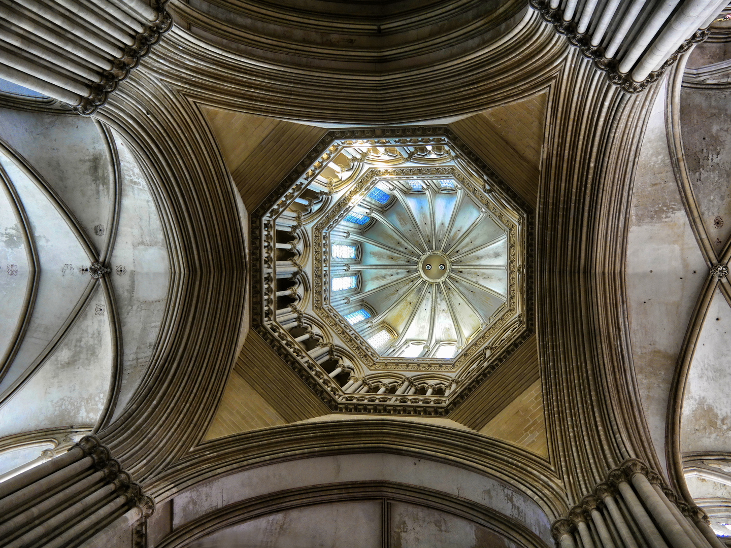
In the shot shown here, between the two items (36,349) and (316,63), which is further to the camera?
(36,349)

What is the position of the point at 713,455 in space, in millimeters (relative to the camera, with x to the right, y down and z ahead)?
(7993, 4162, 10742)

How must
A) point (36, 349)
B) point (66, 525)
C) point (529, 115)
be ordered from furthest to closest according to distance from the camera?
point (36, 349) > point (529, 115) > point (66, 525)

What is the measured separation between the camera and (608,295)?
10.2 meters

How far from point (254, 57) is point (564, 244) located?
25.4ft

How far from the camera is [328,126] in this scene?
10.6m

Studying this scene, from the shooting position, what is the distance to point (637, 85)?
727cm

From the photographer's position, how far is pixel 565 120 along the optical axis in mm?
9332

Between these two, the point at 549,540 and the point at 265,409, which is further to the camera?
the point at 265,409

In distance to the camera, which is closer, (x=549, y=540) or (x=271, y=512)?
(x=549, y=540)

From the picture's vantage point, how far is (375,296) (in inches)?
821

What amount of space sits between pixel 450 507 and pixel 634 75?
8.62 metres

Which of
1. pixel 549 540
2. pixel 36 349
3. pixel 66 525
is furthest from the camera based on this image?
pixel 36 349

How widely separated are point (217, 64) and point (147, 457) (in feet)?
25.5

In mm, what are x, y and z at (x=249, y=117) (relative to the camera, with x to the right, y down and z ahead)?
(-2556, -3449, 10281)

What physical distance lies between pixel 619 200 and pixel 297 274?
838cm

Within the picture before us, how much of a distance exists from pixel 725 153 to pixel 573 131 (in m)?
3.32

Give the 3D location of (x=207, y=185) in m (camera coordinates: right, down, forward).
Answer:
(-3.68, -2.06, 10.89)

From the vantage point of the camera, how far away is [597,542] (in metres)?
6.74

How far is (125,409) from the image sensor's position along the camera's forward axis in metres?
9.59

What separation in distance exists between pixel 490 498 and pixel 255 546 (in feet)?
16.7

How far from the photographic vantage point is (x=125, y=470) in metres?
8.25

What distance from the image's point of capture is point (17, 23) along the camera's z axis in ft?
19.2
